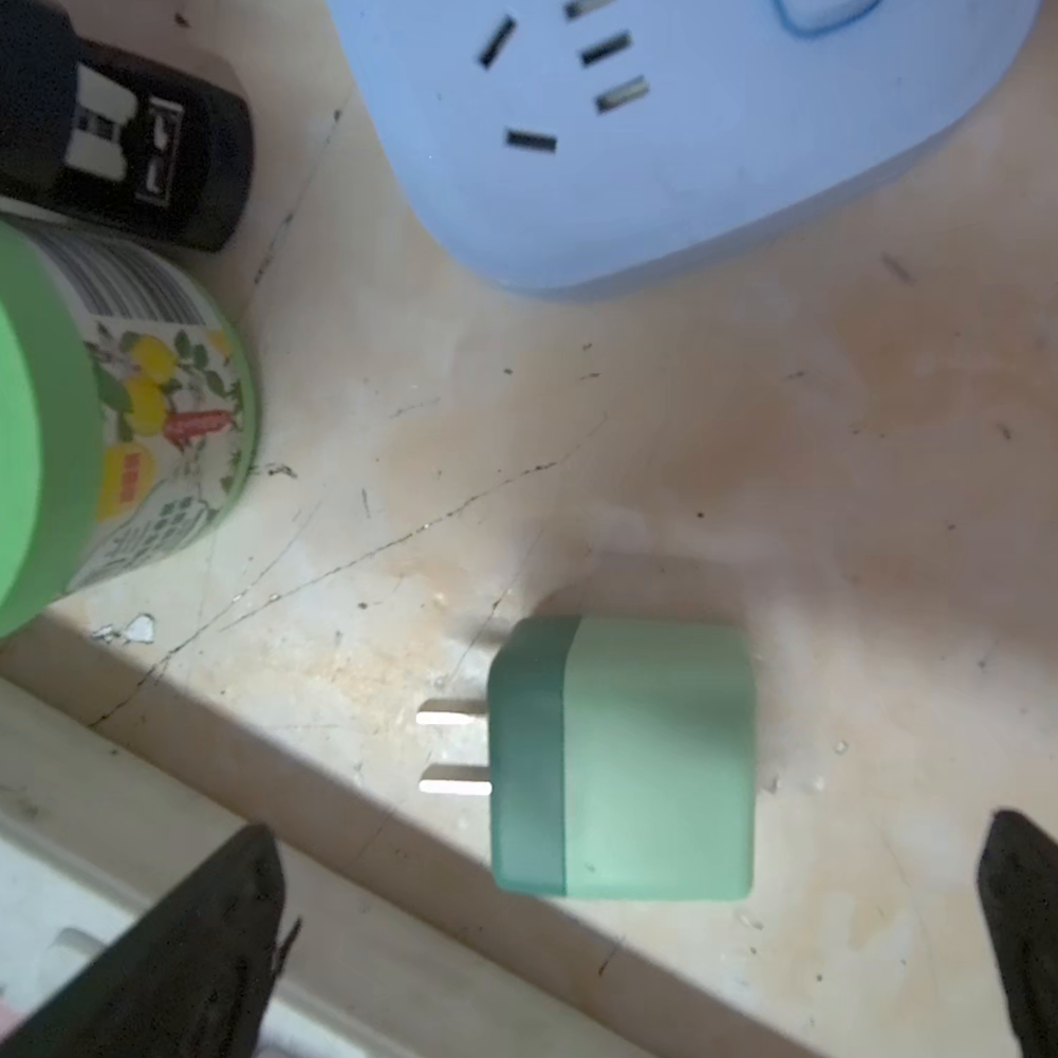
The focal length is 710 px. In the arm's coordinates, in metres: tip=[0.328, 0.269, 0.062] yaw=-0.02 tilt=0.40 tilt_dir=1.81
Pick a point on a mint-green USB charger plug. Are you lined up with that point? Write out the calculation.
Mint-green USB charger plug: pixel (620, 709)
Spot straight below the gripper: (630, 776)
Offset right in the image ≈ -0.001 m
Offset up in the image ≈ 0.011 m
Image right, in the arm's axes = (cos(yaw), sin(yaw)) = (cos(-0.02), sin(-0.02)) = (1.000, -0.020)
Image up, in the arm's axes = (-sin(yaw), cos(yaw)) = (0.020, 1.000)
Move = offset right * image right + offset up * image up = -0.001 * (1.000, -0.020) + 0.011 * (0.020, 1.000) = (-0.001, 0.011) m
New position = tip + move = (0.328, 0.269) + (-0.001, 0.011) = (0.327, 0.280) m
Distance to move = sqrt((-0.001)^2 + 0.011^2) = 0.011 m
Lined up (within 0.02 m)? 0.011 < 0.02, so yes
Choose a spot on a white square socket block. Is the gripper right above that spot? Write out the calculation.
White square socket block: pixel (662, 44)
Spot straight below the gripper: (630, 776)
Offset right in the image ≈ 0.006 m
Offset up in the image ≈ 0.104 m
Image right, in the arm's axes = (cos(yaw), sin(yaw)) = (cos(-0.02), sin(-0.02)) = (1.000, -0.020)
Image up, in the arm's axes = (-sin(yaw), cos(yaw)) = (0.020, 1.000)
Move = offset right * image right + offset up * image up = 0.006 * (1.000, -0.020) + 0.104 * (0.020, 1.000) = (0.008, 0.104) m
New position = tip + move = (0.328, 0.269) + (0.008, 0.104) = (0.336, 0.373) m
Distance to move = sqrt(0.008^2 + 0.104^2) = 0.104 m
Lined up (within 0.02 m)? 0.104 >= 0.02, so no
